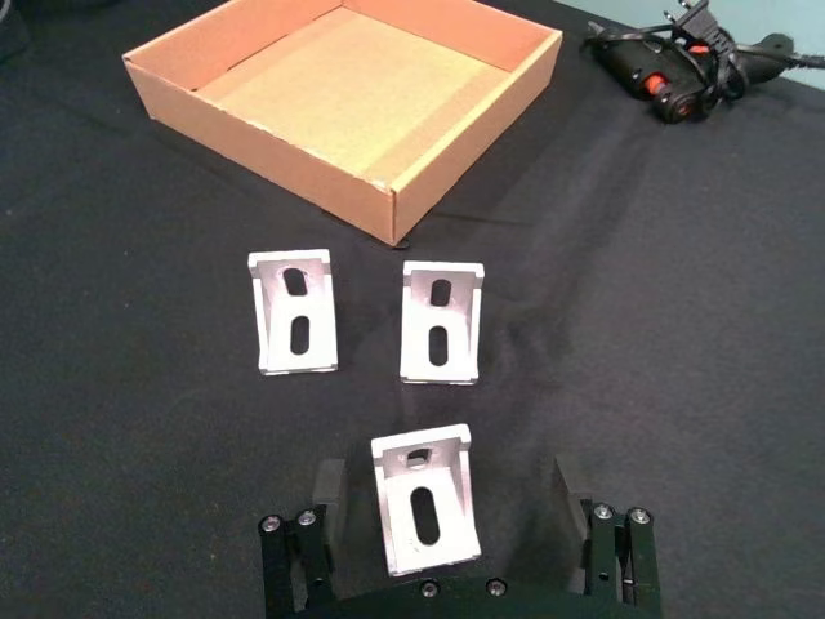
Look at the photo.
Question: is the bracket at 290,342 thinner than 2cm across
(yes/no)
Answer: no

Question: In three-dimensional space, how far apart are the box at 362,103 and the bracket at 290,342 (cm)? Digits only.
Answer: 19.4

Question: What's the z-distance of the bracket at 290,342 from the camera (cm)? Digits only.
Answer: 24.4

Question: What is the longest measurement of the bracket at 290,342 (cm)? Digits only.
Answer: 5.5

